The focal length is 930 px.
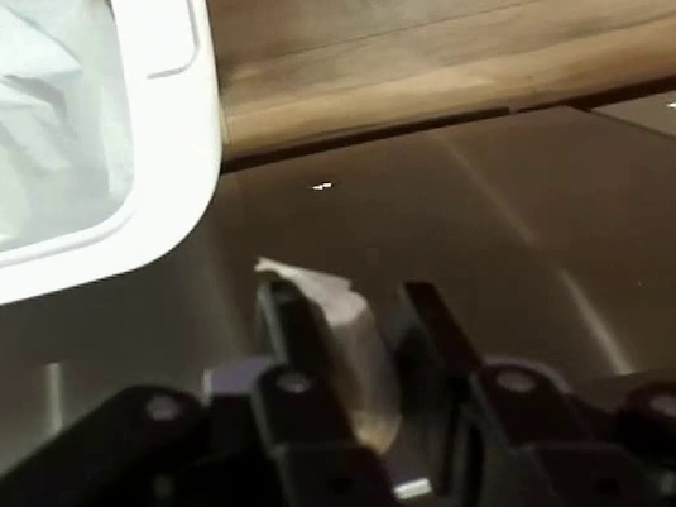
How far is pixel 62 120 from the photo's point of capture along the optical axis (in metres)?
0.76

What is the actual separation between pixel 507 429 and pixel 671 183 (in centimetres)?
68.8

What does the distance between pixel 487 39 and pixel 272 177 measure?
0.34 m

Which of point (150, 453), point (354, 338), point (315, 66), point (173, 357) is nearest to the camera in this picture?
point (150, 453)

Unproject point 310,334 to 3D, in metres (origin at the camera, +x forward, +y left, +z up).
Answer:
(0.147, 0.005, -0.013)

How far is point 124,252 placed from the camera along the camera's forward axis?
1.767ft

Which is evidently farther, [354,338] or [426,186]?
[426,186]

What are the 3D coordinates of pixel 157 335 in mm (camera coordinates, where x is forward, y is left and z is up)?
(653, 130, -59)

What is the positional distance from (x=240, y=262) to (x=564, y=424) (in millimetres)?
653

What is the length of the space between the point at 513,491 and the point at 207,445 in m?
0.04

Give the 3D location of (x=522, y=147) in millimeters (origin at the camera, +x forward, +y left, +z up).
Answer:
(942, -175, 103)

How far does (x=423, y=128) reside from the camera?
1164 mm

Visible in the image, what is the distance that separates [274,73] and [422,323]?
3.230 feet

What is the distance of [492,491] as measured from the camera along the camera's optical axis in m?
0.12

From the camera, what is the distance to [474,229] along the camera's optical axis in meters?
0.74

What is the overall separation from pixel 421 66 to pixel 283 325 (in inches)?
40.43

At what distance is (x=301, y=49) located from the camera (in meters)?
1.11

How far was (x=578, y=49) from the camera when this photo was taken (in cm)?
117.9

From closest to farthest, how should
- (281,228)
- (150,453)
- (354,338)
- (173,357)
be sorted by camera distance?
(150,453)
(354,338)
(173,357)
(281,228)

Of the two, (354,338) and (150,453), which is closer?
(150,453)

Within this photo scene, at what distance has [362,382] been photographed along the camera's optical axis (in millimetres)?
161

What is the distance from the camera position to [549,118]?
1033 mm

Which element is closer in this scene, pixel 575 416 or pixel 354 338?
pixel 575 416
